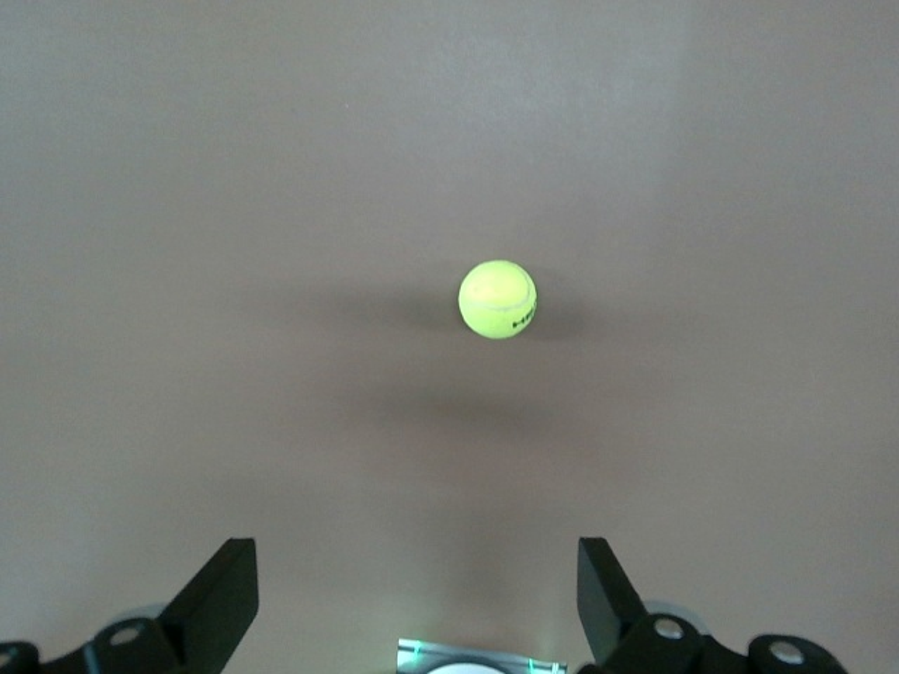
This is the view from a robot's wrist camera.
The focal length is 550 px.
> How far does the hand have to reach forward to get level with the yellow-green tennis ball? Tell me briefly.
Roughly 27.8 cm ahead of the tips.
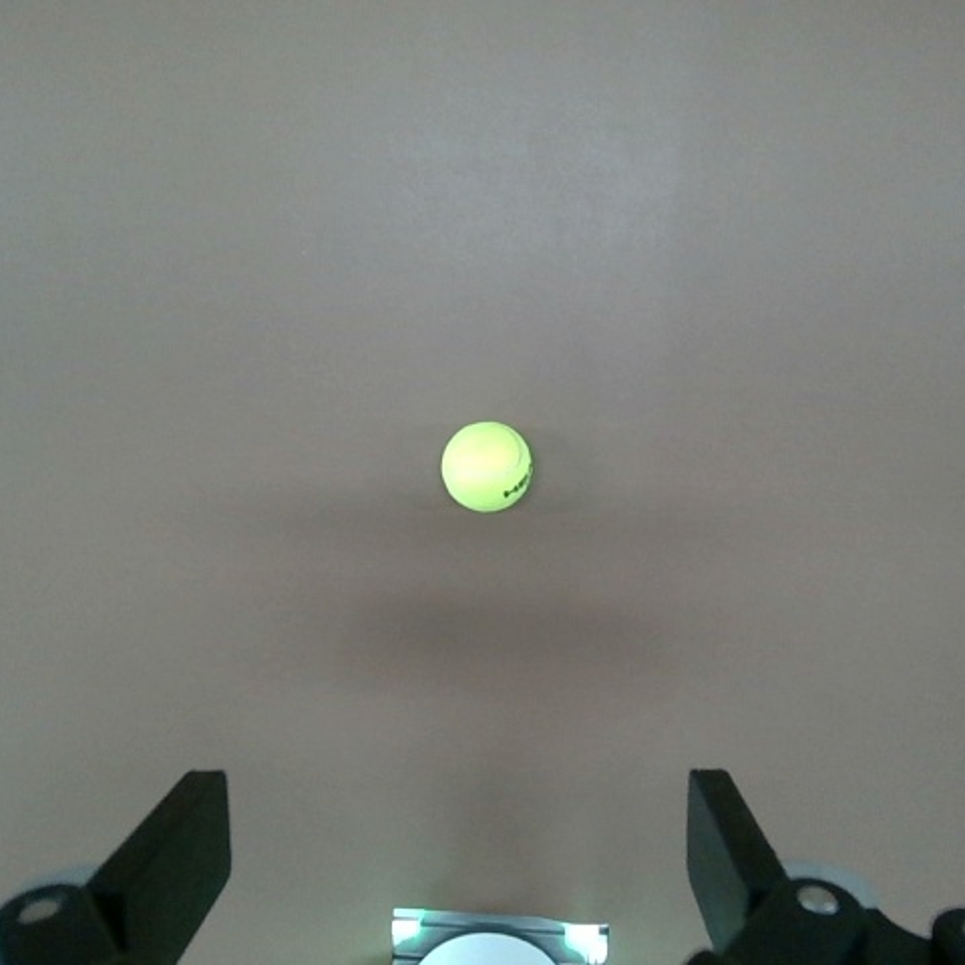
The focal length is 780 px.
> How far does the hand have to reach forward to get level with the yellow-green tennis ball? Tell me briefly.
Roughly 38.9 cm ahead of the tips.
